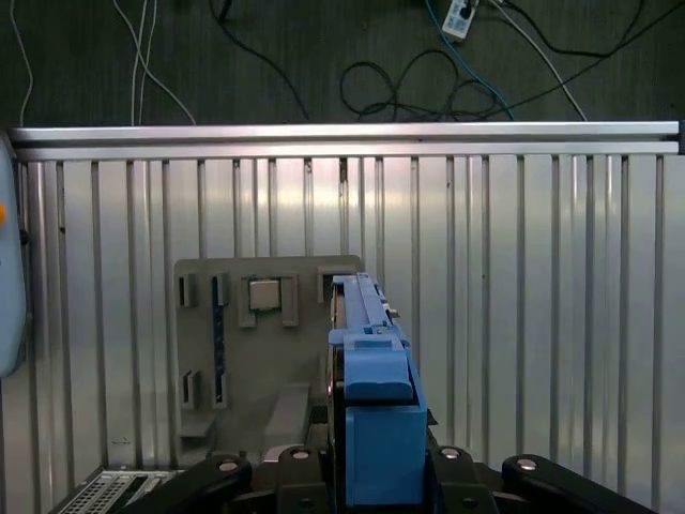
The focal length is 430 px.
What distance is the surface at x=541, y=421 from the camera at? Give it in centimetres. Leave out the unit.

48.6

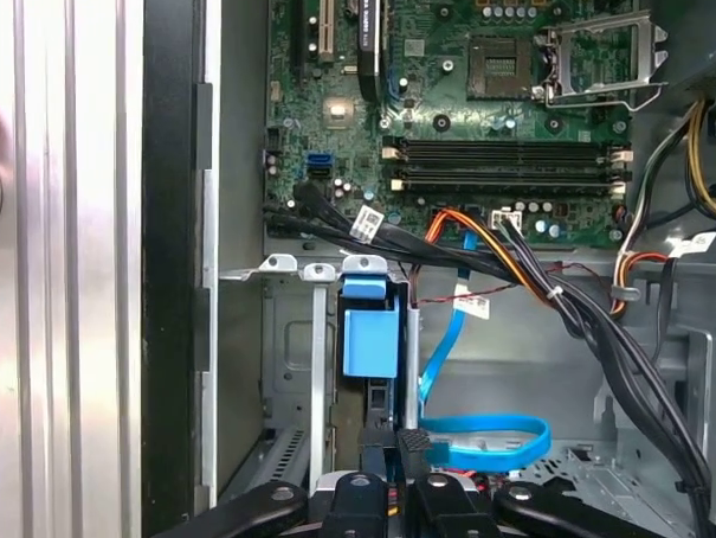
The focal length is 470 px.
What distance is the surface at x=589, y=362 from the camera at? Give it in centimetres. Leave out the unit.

33.3

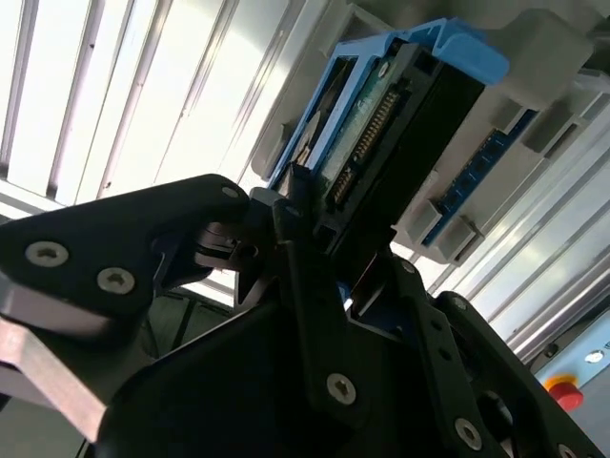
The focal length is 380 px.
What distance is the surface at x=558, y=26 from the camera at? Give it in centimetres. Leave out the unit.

13.8

